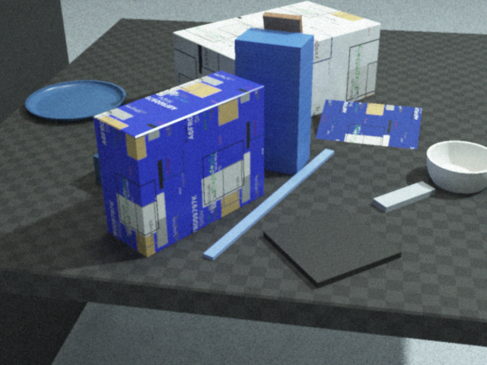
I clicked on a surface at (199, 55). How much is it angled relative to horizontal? 90°.
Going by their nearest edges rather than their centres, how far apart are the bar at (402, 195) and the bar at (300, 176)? 0.086 metres.
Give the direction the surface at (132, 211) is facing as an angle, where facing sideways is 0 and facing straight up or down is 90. 0°.
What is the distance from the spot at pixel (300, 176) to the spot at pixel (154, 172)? 0.212 metres.
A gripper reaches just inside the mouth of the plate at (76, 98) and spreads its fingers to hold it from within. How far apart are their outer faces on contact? 0.129 metres.
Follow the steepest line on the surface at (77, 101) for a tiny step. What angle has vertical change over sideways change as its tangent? 0°.
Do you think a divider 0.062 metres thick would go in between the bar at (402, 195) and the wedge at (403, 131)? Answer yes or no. Yes.
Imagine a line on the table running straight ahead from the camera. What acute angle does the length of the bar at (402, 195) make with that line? 59°.
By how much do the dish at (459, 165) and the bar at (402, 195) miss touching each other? 0.011 metres.
